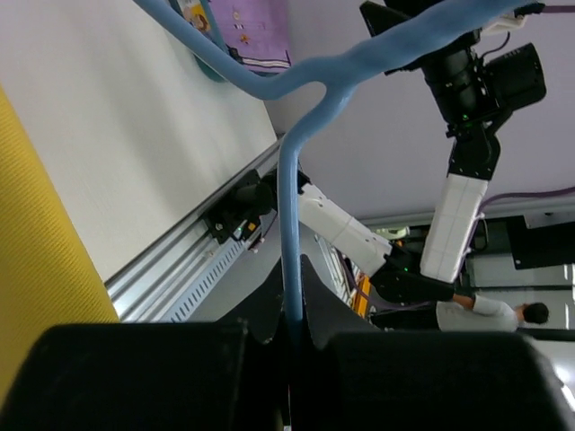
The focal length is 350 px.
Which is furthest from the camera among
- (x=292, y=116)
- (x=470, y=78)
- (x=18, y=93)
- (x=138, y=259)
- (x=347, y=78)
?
(x=292, y=116)

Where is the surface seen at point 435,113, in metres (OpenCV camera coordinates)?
(0.322, -0.230, 0.785)

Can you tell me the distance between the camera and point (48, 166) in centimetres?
40.9

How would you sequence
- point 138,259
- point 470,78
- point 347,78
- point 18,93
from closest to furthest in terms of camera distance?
point 347,78 → point 18,93 → point 470,78 → point 138,259

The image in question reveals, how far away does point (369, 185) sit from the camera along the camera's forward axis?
0.934 meters

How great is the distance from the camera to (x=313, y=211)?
62.3 cm

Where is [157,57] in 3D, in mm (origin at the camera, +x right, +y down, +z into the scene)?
(-222, -263, 575)

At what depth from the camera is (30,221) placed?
0.131 metres

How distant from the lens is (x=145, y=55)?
1.815 ft

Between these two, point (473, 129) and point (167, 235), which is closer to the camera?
point (473, 129)

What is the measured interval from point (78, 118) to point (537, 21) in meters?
0.784

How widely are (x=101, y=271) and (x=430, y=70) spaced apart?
19.39 inches

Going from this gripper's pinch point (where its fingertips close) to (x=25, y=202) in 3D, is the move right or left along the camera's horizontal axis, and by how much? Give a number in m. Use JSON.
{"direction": "left", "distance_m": 0.101}

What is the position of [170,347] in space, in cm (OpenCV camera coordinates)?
(-1.1, 1.2, 3.3)

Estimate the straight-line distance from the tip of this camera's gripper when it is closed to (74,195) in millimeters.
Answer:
395

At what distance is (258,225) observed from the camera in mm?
764

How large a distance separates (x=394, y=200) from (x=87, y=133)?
2.369ft

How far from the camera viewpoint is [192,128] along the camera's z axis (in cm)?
62.9

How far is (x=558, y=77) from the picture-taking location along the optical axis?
0.666m

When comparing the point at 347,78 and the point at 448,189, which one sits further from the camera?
the point at 448,189

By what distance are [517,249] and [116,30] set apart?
104.6 cm

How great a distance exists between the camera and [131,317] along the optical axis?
0.480m

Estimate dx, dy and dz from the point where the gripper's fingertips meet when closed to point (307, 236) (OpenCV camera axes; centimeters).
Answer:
(4.0, 3.5, 78.0)

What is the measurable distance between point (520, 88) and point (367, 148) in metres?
0.463

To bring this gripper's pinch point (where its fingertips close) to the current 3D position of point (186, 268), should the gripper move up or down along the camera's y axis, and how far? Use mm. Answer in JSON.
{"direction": "down", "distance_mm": 66}

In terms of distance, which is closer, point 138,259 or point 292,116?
point 138,259

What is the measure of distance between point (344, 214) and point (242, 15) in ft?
1.474
